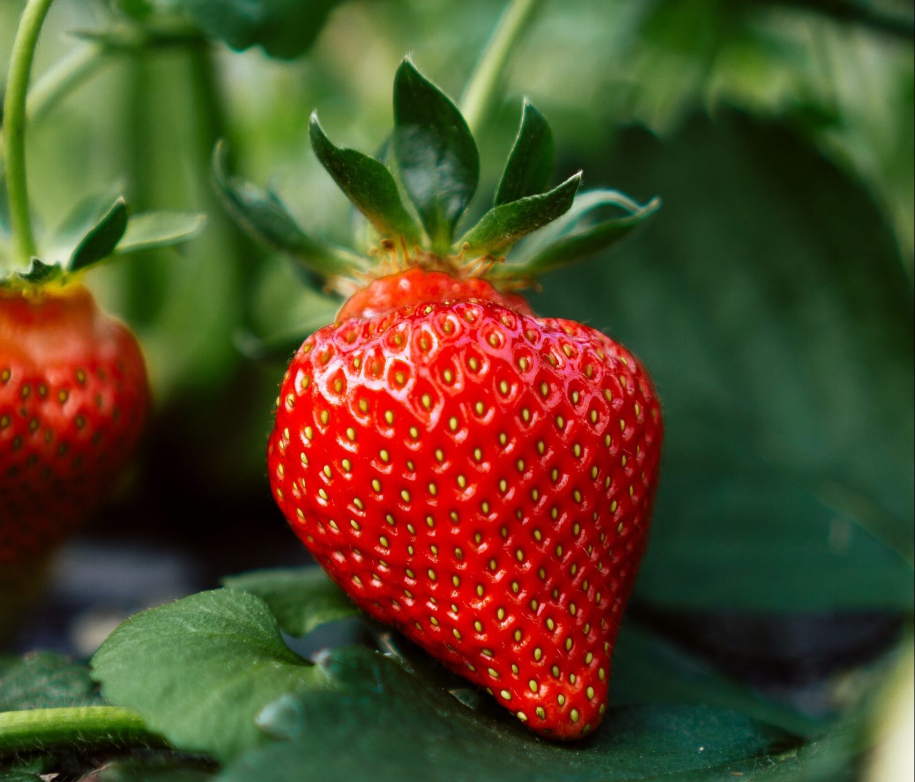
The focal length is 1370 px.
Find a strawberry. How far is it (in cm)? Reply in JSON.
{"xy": [466, 417], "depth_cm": 11.0}
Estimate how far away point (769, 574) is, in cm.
15.7
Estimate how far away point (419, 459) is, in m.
0.110
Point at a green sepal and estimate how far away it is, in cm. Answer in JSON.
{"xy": [434, 154], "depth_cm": 12.0}
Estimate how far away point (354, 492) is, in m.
0.112
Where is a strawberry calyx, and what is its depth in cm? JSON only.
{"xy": [440, 201], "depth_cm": 12.0}
